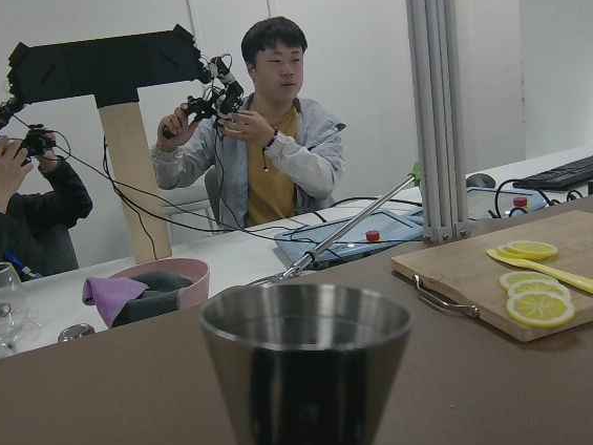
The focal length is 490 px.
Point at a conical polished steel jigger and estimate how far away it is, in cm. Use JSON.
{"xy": [306, 356], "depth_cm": 18.4}
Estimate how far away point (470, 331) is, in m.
0.494
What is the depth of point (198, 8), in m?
2.424
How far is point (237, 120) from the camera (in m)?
1.328
